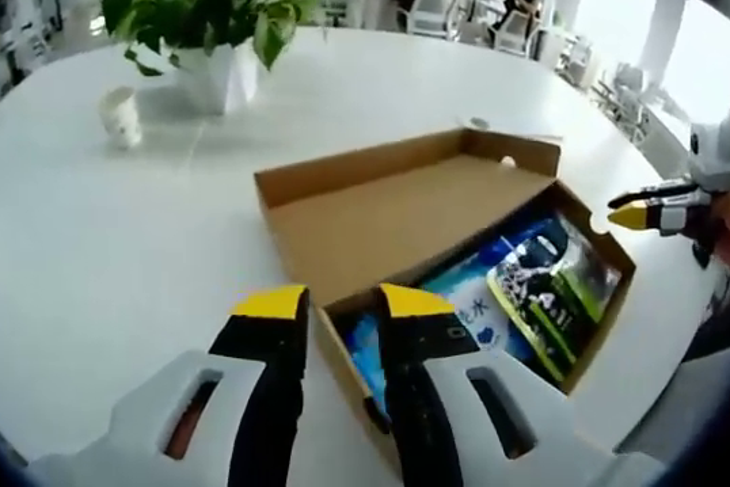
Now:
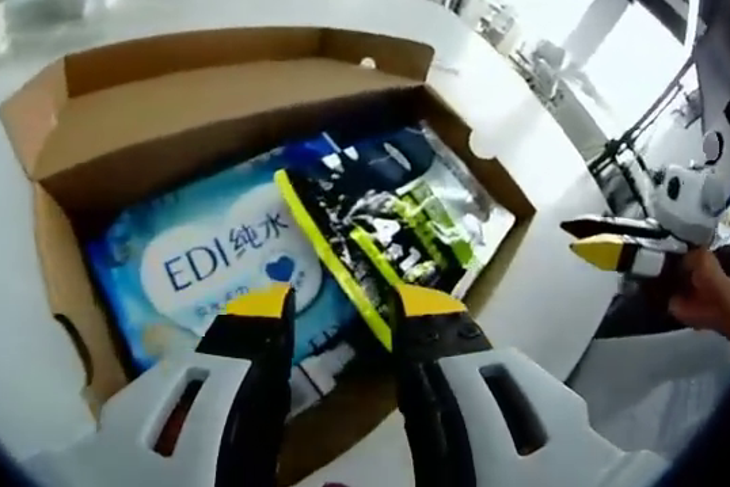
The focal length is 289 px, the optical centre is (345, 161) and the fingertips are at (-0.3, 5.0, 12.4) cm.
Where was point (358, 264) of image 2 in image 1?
[534, 325]
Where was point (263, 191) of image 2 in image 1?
[470, 285]
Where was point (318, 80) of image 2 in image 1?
[481, 191]
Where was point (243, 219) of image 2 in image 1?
[459, 306]
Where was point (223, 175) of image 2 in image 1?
[443, 276]
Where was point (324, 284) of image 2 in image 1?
[510, 340]
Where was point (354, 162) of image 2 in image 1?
[524, 256]
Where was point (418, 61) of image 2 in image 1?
[550, 160]
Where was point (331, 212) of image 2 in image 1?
[515, 293]
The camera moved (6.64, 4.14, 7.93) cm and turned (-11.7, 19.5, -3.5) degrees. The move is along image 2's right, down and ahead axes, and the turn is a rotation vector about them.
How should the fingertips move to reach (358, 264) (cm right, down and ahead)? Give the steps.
Match in image 1: (534, 325)
Lens distortion: too large to triangulate
Depth by eye ≈ 14.0 cm
Right of the camera ≈ 0.7 cm
Down from the camera ≈ 5.2 cm
From the fingertips = (right, down, depth) - fingertips = (0.7, 5.2, 14.0) - (-0.3, 5.0, 12.4) = (1.0, 0.2, 1.6) cm
If I closed now, would that point be between the fingertips? no
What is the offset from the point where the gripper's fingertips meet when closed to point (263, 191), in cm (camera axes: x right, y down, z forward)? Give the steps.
Match in image 1: (470, 285)
Lens distortion: too large to triangulate
Depth by eye ≈ 16.0 cm
Right of the camera ≈ -4.7 cm
Down from the camera ≈ 1.7 cm
From the fingertips = (right, down, depth) - fingertips = (-4.7, 1.7, 16.0) - (-0.3, 5.0, 12.4) = (-4.4, -3.3, 3.6) cm
If I closed now, would that point be between the fingertips? no
